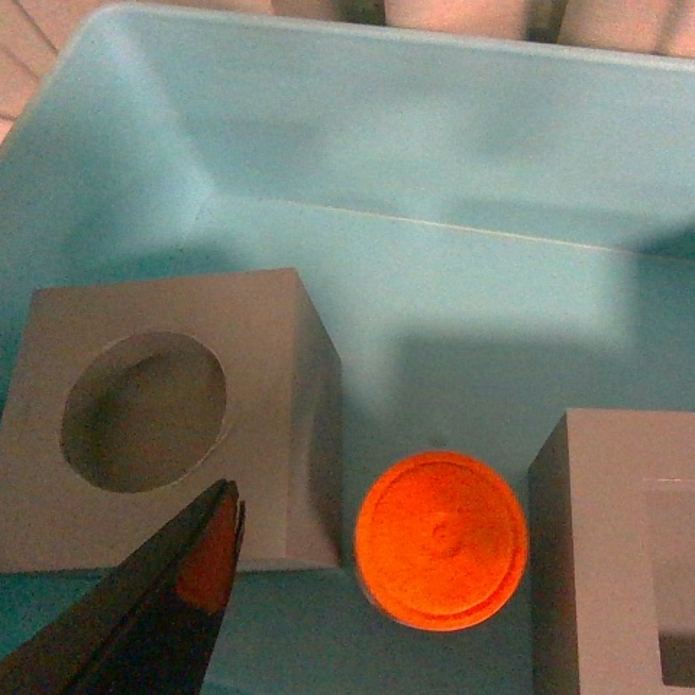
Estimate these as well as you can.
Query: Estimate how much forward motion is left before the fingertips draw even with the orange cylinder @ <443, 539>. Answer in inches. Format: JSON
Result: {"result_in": 1.4}
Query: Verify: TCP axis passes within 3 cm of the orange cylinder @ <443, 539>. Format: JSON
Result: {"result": false}
